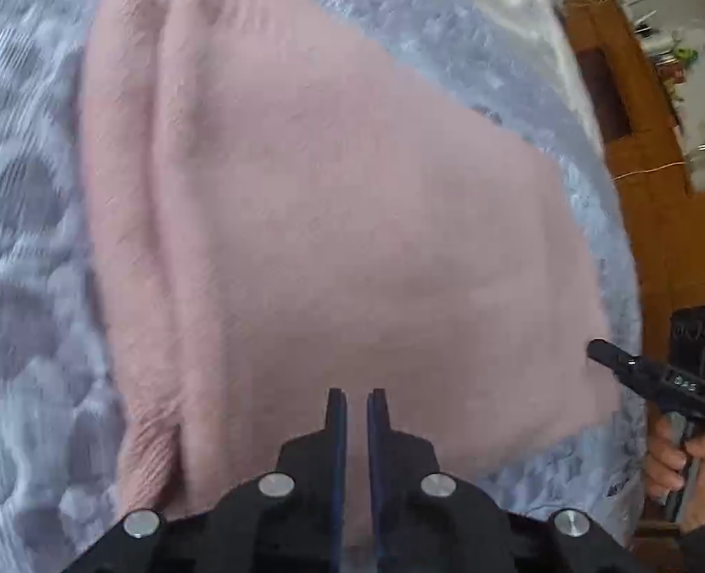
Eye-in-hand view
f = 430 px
how far away is the pink knitted sweater at (353, 202) from the camera in this shot
Use inches. Number only.
=> 7.2
how far away is the point at (624, 43) from the camera in this shot
Use inches. Number only.
=> 60.1
how far away is the point at (272, 529) from the camera in this shot
Use inches. Number only.
=> 2.6
how far away is the point at (680, 128) from the camera in this shot
Use inches. Number only.
=> 56.1
how far away is the point at (561, 391) from the camera in this shot
Use inches. Number only.
=> 11.8
how far away is the point at (526, 163) from the camera in this shot
Use inches. Number only.
=> 13.9
I'd like the distance from the camera to the point at (199, 491). Use inches. Number only.
=> 4.3
